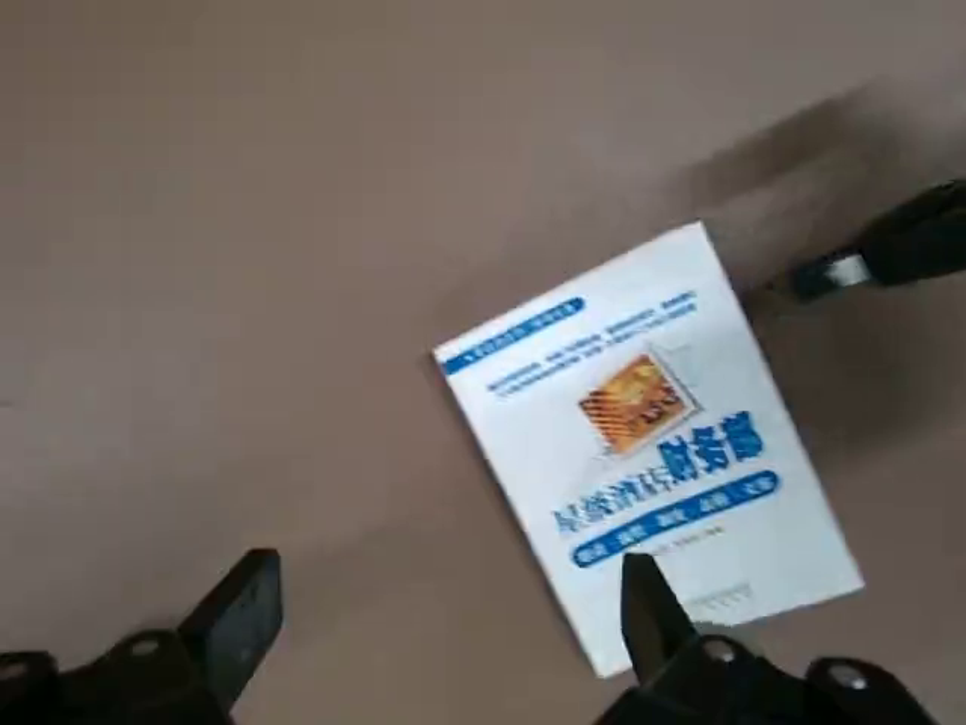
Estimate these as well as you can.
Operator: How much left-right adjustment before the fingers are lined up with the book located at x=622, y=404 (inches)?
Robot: 3.4 in right or so.
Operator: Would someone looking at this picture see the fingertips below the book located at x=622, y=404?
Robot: Yes.
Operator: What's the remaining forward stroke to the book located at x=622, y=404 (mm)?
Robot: Looks like 191 mm.
